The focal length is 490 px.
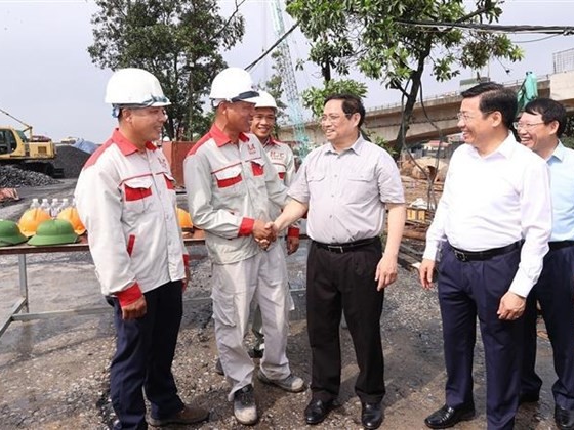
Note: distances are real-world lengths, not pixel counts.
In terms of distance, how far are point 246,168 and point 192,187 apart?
1.14ft

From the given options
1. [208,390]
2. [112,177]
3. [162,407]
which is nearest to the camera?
[112,177]

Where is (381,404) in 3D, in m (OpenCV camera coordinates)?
(0.57, 1.14, 2.93)

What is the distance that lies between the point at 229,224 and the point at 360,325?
2.96ft

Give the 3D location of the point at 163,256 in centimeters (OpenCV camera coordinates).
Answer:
(-61, 21, 245)

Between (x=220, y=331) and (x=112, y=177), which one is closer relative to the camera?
(x=112, y=177)

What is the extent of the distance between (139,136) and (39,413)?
1.84 m

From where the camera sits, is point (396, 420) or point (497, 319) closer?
point (497, 319)

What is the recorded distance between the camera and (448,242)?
2567mm

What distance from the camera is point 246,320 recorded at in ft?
9.29

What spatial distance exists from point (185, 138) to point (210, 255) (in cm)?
1776

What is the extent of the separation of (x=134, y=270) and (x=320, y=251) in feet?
3.23

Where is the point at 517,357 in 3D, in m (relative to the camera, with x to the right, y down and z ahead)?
(1.12, 0.70, 2.37)

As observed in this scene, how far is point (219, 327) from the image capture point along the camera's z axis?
285cm

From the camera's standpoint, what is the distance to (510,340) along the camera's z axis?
7.69ft

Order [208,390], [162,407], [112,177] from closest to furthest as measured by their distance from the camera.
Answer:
[112,177]
[162,407]
[208,390]

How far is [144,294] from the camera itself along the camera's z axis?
7.78 ft

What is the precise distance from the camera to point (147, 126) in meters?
2.36

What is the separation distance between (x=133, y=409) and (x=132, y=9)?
62.1ft

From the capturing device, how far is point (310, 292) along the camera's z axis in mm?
2789

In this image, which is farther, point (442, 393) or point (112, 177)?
point (442, 393)

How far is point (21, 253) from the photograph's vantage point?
3.23 meters

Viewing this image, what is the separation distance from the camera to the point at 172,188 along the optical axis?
260 centimetres
